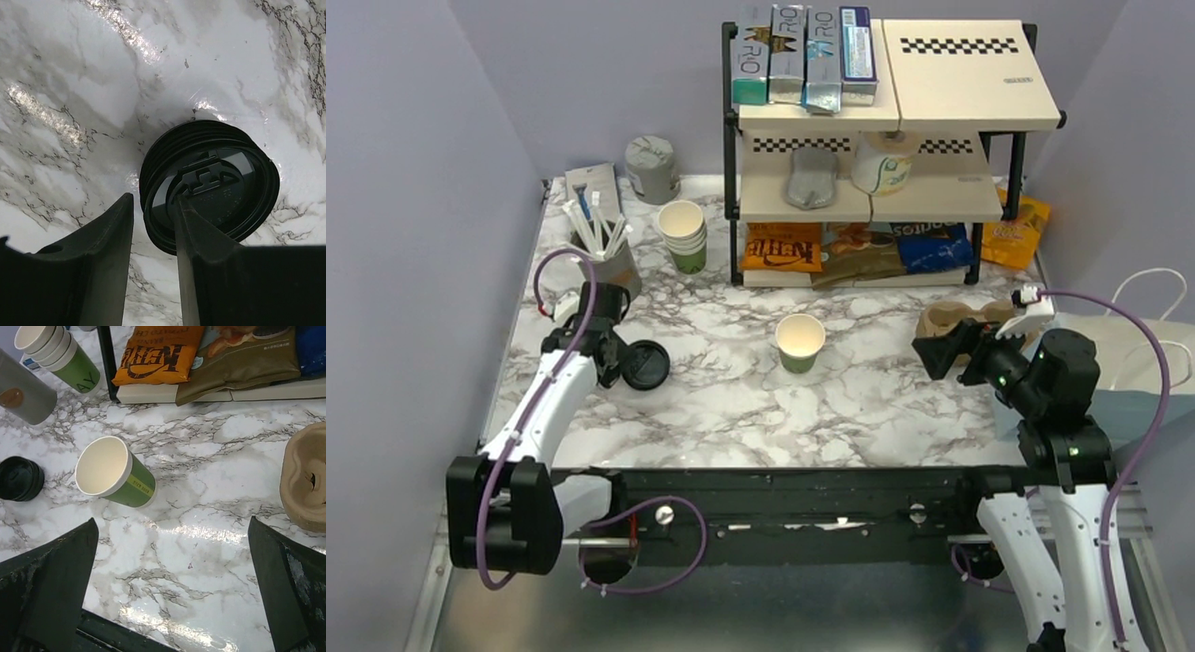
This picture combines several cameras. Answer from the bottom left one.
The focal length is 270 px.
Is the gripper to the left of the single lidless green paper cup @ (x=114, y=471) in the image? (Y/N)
N
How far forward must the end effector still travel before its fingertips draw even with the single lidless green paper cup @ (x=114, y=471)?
Around 0.175 metres to go.
